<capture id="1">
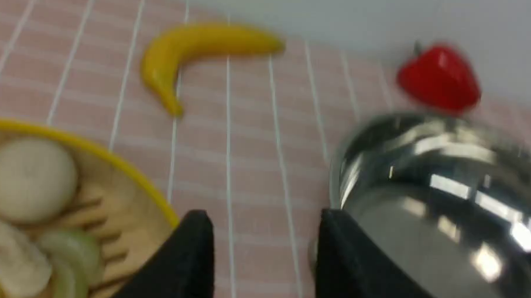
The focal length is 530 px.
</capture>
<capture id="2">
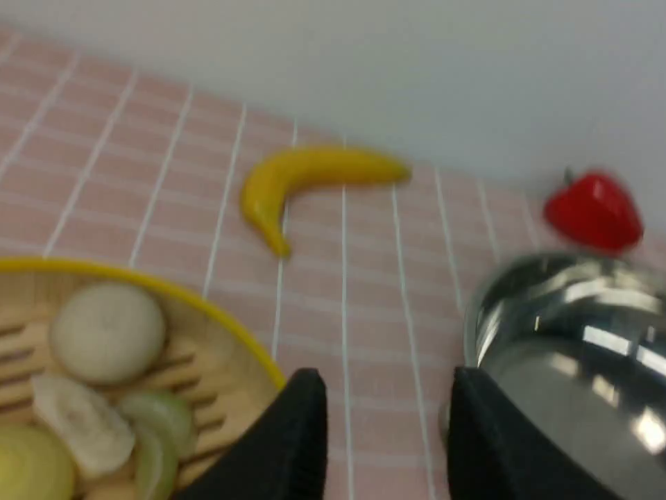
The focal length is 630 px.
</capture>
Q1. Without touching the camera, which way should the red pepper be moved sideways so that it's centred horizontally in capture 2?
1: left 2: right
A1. 1

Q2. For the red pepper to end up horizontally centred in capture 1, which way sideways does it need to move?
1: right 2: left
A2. 2

